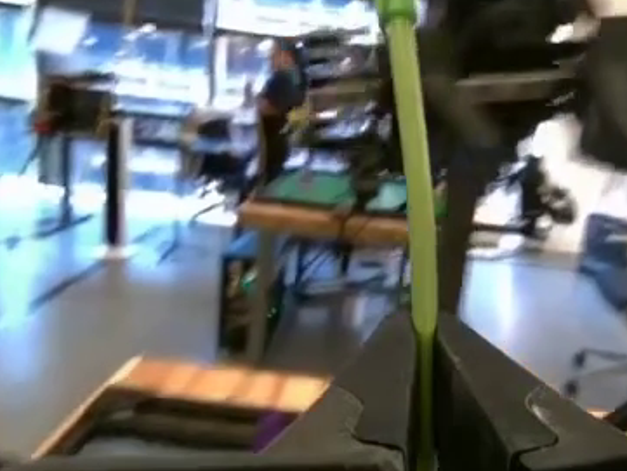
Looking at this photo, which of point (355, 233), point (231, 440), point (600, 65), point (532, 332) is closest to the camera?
point (600, 65)

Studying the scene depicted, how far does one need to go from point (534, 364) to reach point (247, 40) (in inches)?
129.52

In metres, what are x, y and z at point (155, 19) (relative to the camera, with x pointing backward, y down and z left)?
(-4.586, -1.694, 1.228)

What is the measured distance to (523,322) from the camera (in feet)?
11.459

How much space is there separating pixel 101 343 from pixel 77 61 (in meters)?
2.719

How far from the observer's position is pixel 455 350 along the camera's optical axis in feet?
0.279

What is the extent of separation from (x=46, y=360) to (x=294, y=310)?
3.889ft

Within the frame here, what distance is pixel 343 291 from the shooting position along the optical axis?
11.135ft

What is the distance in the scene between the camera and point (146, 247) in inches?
169.96

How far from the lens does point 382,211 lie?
2103 mm

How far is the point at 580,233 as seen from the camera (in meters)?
4.829

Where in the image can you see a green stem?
[414, 188]

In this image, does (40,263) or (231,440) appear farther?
(40,263)

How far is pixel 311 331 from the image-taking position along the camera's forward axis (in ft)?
9.409

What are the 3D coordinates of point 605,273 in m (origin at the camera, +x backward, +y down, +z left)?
(-2.873, 0.207, -1.572)

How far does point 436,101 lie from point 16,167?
5.152 meters

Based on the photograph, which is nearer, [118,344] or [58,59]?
[118,344]

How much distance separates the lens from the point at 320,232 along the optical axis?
194.6cm
